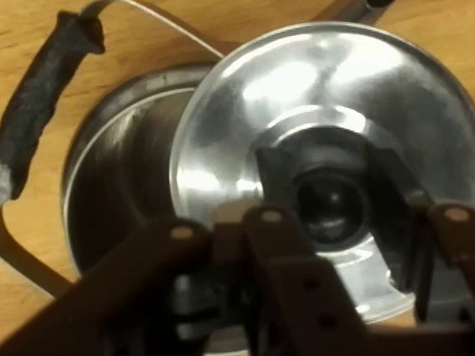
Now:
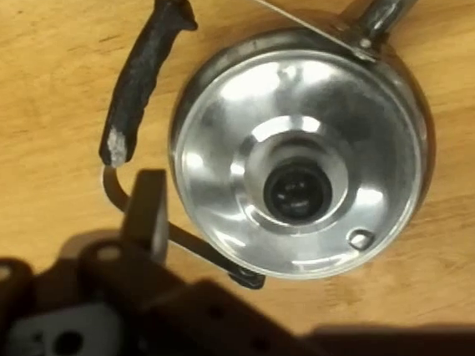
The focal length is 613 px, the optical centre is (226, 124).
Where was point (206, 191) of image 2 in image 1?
moved
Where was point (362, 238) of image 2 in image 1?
moved
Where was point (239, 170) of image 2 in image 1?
moved
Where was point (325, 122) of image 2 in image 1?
moved
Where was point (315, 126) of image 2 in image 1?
moved
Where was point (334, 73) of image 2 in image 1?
moved
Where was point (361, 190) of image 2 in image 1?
moved
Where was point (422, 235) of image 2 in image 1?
hidden
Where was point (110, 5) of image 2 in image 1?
out of view
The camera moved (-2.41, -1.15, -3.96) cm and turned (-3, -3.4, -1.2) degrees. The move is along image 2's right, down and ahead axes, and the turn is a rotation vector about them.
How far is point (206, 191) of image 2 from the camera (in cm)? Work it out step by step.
Same point in image 1: it moved, so can't triangulate
Depth by eye ≈ 22.4 cm
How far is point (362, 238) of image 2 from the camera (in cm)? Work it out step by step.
Same point in image 1: it moved, so can't triangulate
Depth by eye ≈ 21.9 cm
